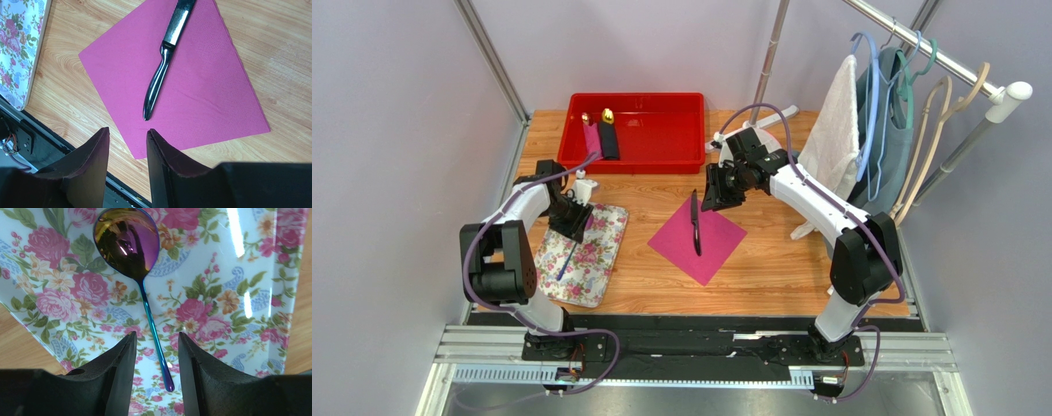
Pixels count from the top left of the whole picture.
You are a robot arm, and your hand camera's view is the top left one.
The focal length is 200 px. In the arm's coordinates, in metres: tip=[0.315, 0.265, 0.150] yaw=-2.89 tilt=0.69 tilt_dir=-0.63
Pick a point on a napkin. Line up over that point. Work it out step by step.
Napkin: pixel (219, 91)
Going straight down, the gripper lands at: (174, 88)
Error right in the image: about 0.053 m
Error up in the image: about 0.003 m
Image right, in the arm's axes = (cos(yaw), sin(yaw)) = (cos(-2.89), sin(-2.89)) = (-0.969, -0.249)
Image up, in the arm's axes = (-sin(yaw), cos(yaw)) = (0.249, -0.969)
Move = error right * image right + error up * image up = 0.053 * (-0.969, -0.249) + 0.003 * (0.249, -0.969) = (-0.051, -0.016) m
Target = tip + move = (0.315, 0.265) + (-0.051, -0.016) = (0.264, 0.249) m
Distance to move = sqrt((-0.051)^2 + (-0.016)^2) = 0.053 m
Lined up before moving (within 0.02 m)? 0.053 >= 0.02, so no
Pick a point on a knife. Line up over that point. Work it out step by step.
Knife: pixel (163, 59)
Going straight down, the gripper lands at: (174, 88)
Error right in the image: about -0.014 m
Error up in the image: about 0.038 m
Image right, in the arm's axes = (cos(yaw), sin(yaw)) = (cos(-2.89), sin(-2.89)) = (-0.969, -0.249)
Image up, in the arm's axes = (-sin(yaw), cos(yaw)) = (0.249, -0.969)
Move = error right * image right + error up * image up = -0.014 * (-0.969, -0.249) + 0.038 * (0.249, -0.969) = (0.023, -0.033) m
Target = tip + move = (0.315, 0.265) + (0.023, -0.033) = (0.338, 0.232) m
Distance to move = sqrt(0.023^2 + (-0.033)^2) = 0.040 m
Lined up before moving (within 0.02 m)? 0.040 >= 0.02, so no
